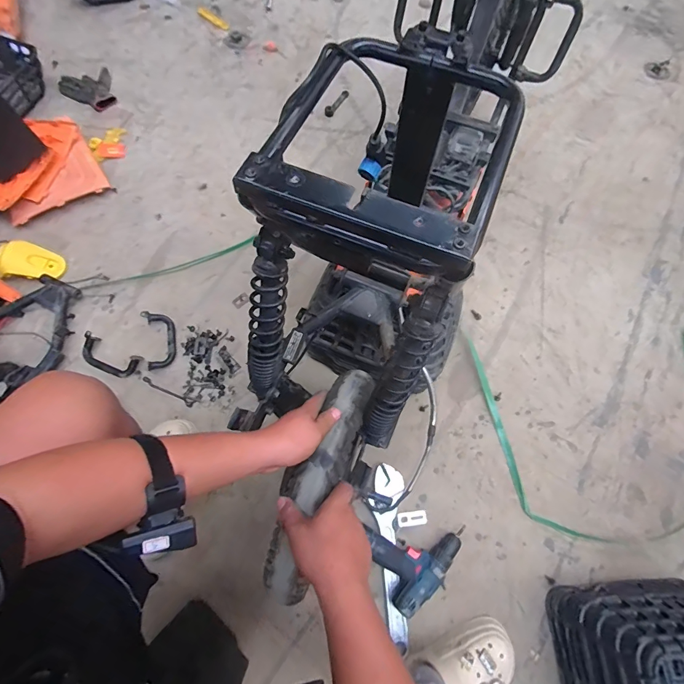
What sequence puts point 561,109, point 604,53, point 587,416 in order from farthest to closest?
point 604,53 → point 561,109 → point 587,416

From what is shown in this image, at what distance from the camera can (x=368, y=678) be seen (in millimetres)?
322

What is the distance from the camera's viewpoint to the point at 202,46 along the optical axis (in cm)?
132.7

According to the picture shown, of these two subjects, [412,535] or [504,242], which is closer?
[412,535]

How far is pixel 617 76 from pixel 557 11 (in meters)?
0.863

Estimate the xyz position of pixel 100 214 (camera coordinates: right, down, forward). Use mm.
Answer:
(-694, -365, 1112)

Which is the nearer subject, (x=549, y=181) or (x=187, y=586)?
(x=187, y=586)

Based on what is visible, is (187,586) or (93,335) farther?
(93,335)

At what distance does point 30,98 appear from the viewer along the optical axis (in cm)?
121.9

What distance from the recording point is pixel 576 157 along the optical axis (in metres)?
1.182

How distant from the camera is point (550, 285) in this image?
1045mm

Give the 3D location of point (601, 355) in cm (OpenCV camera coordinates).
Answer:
(65.0, 3.5, 96.8)

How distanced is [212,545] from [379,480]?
376 millimetres

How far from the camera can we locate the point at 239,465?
1.436 ft

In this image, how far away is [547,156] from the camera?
4.018ft

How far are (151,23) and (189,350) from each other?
126.6 centimetres

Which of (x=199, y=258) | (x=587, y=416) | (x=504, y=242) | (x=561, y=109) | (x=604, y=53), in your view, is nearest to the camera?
(x=587, y=416)

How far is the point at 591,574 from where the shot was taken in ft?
2.659

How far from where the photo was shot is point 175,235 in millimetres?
1068

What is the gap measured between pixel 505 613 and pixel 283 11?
1904 millimetres

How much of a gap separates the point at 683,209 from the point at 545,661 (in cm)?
122.0

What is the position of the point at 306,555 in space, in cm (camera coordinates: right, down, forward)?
(-3.9, 22.9, 41.5)

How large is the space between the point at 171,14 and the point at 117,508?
1.749 meters
